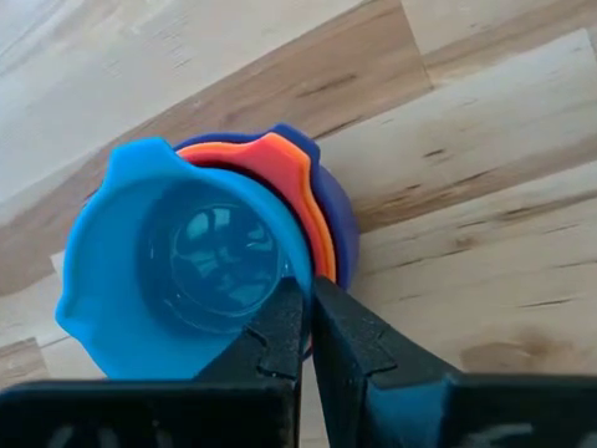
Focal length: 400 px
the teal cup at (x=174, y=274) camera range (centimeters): 13.4
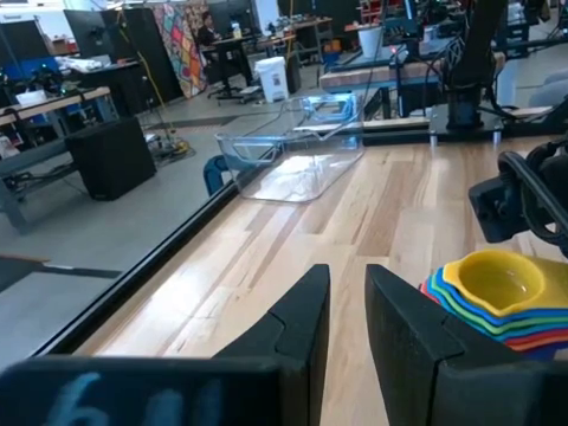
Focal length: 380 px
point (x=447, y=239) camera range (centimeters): 41.2
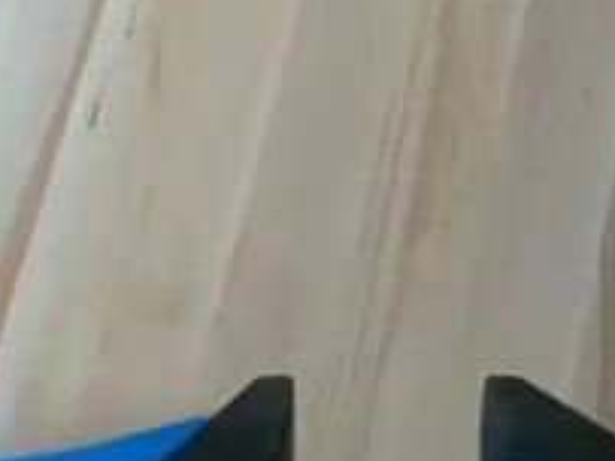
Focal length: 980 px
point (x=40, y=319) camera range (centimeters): 39.4
